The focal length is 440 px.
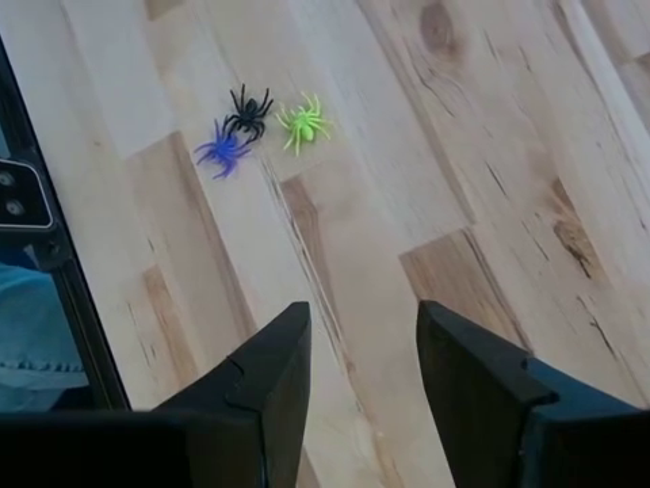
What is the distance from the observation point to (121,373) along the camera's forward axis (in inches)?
10.60

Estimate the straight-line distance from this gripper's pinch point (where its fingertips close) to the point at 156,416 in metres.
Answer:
0.078

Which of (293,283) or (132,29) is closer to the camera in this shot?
(293,283)

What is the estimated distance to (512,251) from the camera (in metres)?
0.221

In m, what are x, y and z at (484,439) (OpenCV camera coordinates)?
(0.026, 0.032, 0.071)

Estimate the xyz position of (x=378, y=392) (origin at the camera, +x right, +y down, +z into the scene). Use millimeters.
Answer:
(29, 79, 234)

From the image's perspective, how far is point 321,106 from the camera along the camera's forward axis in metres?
0.245

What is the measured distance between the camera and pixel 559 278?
0.216m

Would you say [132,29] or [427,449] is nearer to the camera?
[427,449]

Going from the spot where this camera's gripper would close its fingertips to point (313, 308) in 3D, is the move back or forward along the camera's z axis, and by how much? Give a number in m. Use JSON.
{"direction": "forward", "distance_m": 0.134}

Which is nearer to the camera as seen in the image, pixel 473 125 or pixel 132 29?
pixel 473 125

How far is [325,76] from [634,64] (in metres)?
0.153

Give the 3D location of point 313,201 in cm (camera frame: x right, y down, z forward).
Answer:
(-0.6, -2.4, 24.5)

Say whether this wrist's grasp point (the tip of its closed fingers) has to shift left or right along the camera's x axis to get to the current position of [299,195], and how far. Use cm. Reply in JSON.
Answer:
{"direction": "left", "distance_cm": 2.5}

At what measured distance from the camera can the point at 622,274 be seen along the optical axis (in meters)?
0.210

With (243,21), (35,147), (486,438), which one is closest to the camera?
(486,438)

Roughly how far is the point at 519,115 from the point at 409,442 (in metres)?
0.178

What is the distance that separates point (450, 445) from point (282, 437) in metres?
0.035

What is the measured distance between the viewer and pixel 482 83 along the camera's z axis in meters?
0.226

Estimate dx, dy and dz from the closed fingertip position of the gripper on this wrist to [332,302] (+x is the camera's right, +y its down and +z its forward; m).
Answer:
(-0.007, 0.013, 0.132)

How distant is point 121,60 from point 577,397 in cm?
30.1

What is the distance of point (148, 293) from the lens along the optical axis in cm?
26.6

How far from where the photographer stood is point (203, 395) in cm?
6.2

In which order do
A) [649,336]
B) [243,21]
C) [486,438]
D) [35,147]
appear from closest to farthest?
[486,438] → [649,336] → [243,21] → [35,147]

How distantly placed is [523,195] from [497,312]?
0.060 m

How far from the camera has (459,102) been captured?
22.8 centimetres

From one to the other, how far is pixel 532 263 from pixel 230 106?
18.6cm
